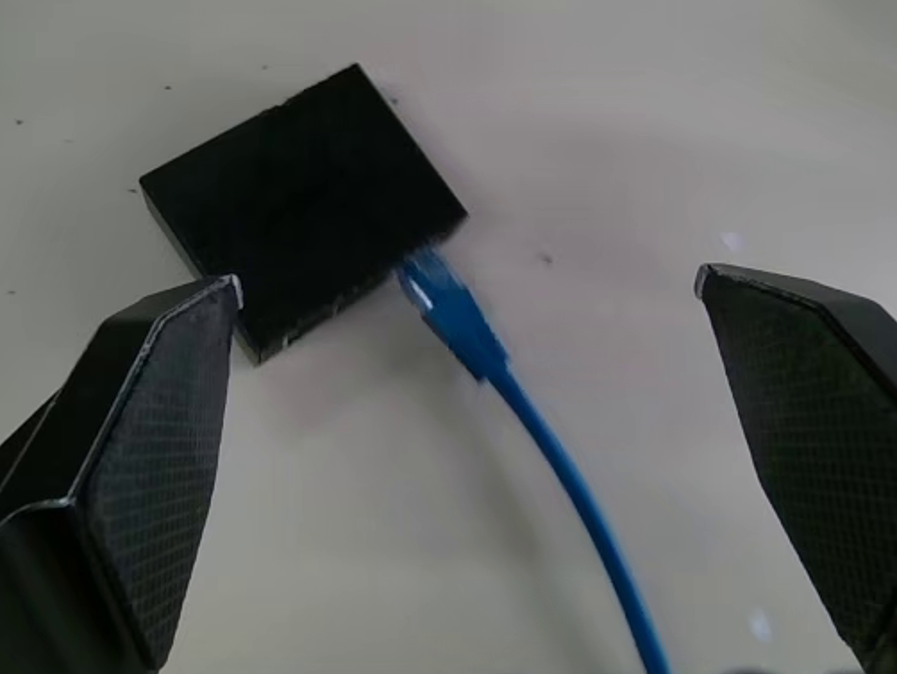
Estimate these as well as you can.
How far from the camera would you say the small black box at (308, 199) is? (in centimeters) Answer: ~15.3 cm
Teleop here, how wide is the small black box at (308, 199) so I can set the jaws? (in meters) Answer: ~0.056 m
